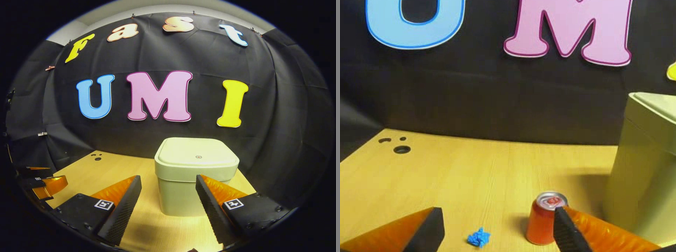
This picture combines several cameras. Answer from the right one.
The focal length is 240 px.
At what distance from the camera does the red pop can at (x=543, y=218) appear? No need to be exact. around 351 mm
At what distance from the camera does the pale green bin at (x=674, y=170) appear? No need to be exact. around 240 mm
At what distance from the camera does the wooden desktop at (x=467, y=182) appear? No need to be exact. around 559 mm
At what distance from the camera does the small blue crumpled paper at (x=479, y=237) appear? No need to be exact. around 378 mm
